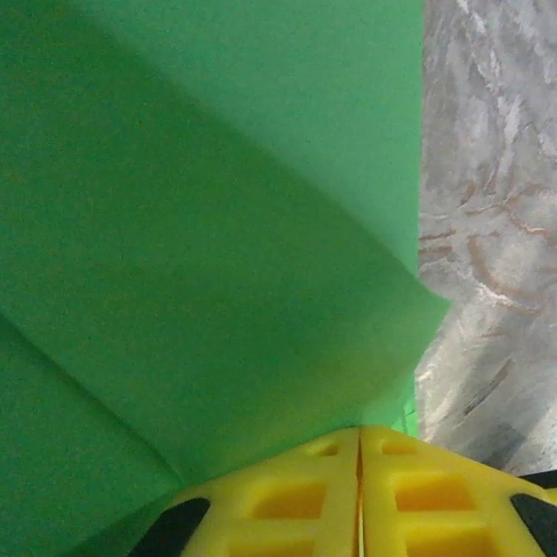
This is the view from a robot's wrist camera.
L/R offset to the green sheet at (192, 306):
Left 2.1 centimetres.
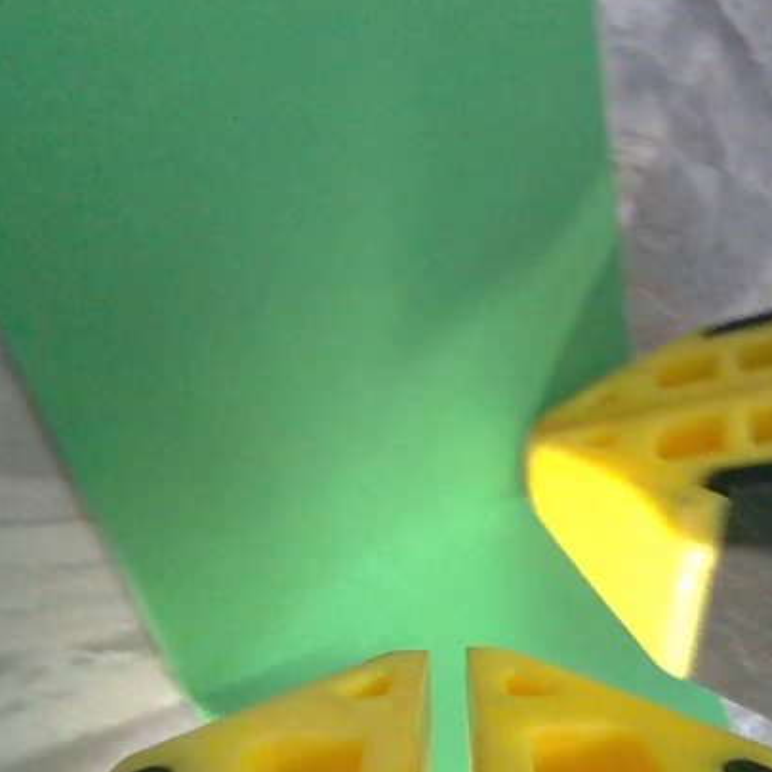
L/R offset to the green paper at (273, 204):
Left 2.0 centimetres.
